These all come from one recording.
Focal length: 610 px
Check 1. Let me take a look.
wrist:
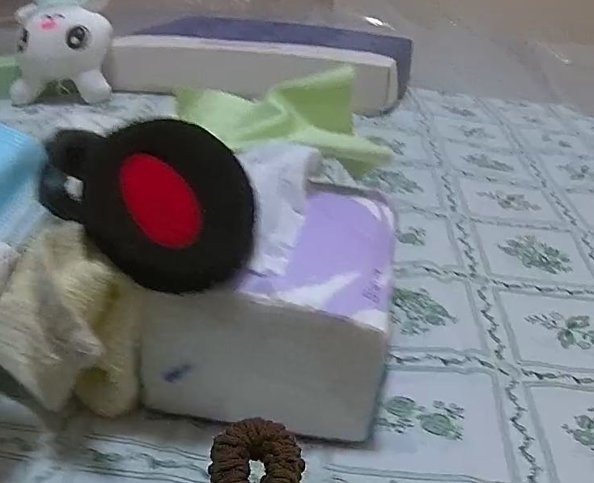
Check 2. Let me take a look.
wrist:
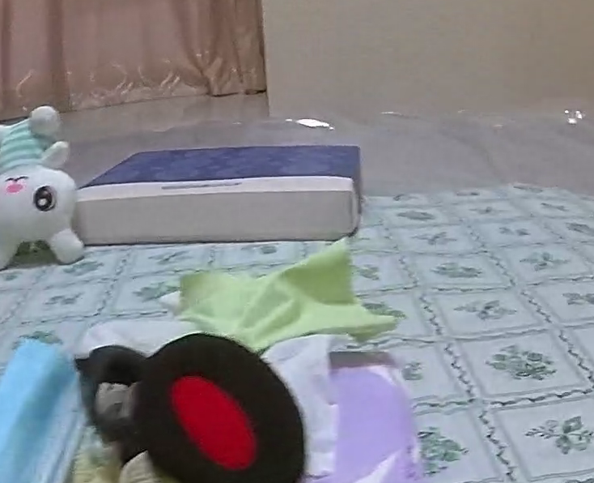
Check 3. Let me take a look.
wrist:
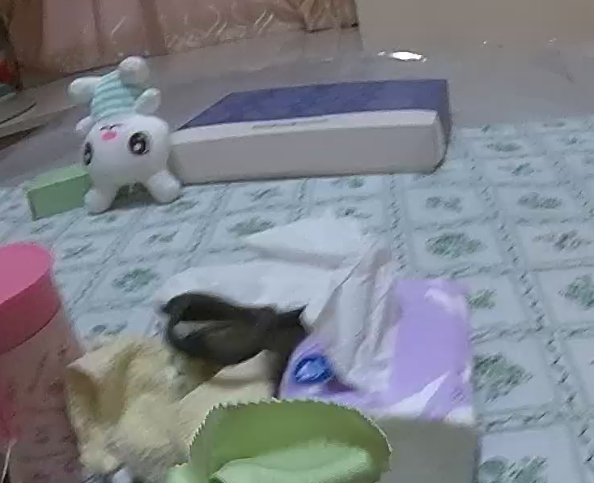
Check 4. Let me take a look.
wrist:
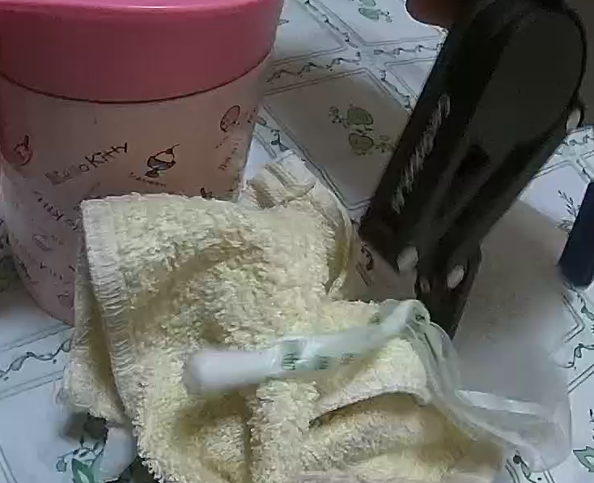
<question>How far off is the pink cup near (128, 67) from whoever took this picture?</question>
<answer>The depth is 12.5cm.</answer>
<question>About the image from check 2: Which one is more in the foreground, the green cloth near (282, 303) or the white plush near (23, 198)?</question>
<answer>Should be the green cloth.</answer>
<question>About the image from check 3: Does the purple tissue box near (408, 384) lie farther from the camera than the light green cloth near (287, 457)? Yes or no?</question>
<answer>Yes</answer>
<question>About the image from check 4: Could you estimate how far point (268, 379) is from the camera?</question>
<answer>Point (268, 379) sits about 13.7cm away.</answer>
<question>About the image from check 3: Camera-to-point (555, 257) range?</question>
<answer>Roughly 48.4cm from the viewpoint.</answer>
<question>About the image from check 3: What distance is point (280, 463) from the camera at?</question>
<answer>Depth: 13.2cm.</answer>
